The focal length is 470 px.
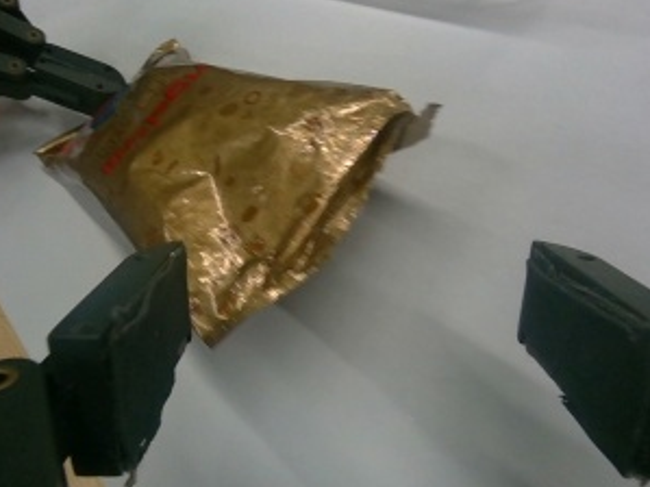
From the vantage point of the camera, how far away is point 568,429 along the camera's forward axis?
119 mm

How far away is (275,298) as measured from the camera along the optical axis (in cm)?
12.9

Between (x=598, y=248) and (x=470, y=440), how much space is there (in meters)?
0.067

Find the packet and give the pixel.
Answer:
(248, 166)

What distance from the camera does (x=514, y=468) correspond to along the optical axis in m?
0.118

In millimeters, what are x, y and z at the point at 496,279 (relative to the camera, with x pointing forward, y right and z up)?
(143, 51, -11)

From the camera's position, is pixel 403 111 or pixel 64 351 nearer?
pixel 64 351

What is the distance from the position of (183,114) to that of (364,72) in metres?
0.086

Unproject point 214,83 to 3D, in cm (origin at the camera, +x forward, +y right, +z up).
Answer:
(16.4, -3.9, 5.6)

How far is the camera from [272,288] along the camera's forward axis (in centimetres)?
12.9

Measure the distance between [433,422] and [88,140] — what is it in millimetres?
165

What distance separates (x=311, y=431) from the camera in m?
0.136

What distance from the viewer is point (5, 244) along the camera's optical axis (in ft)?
0.706

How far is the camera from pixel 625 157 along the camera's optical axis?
0.498 ft

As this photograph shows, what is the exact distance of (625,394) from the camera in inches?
2.73

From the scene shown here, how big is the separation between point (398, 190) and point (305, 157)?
0.153 feet

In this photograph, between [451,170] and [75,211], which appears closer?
[451,170]

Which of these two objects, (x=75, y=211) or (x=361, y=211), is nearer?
(x=361, y=211)
